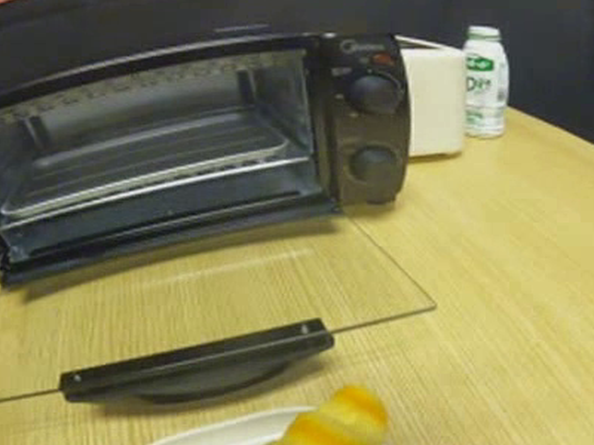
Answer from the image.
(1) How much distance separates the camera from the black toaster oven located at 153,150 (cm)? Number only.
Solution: 42.3
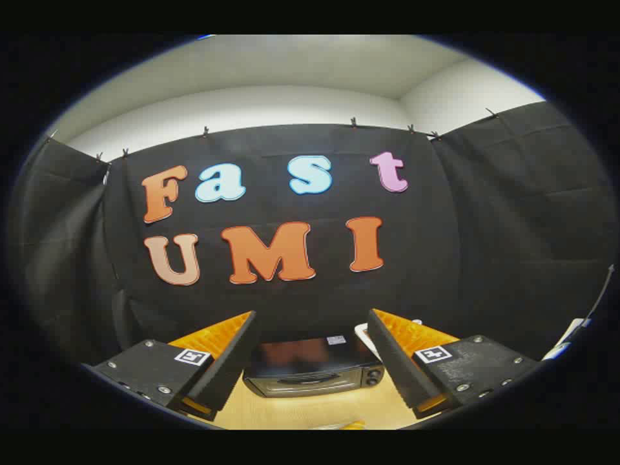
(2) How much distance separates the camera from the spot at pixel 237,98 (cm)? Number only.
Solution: 159.4
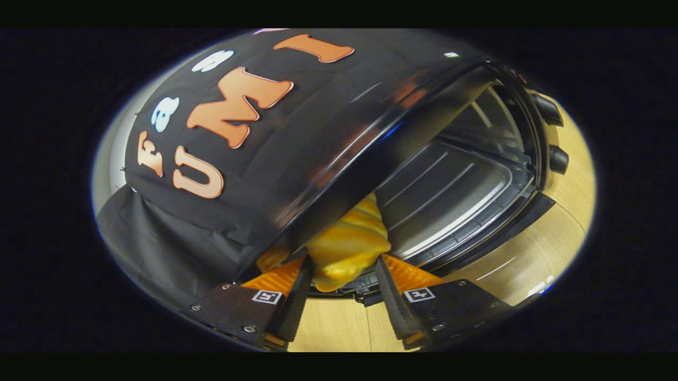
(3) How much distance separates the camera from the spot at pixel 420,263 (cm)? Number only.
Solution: 14.4
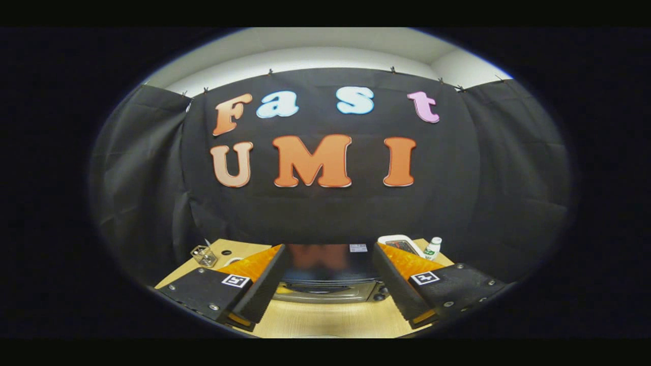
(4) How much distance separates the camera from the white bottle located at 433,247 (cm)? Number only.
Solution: 56.0
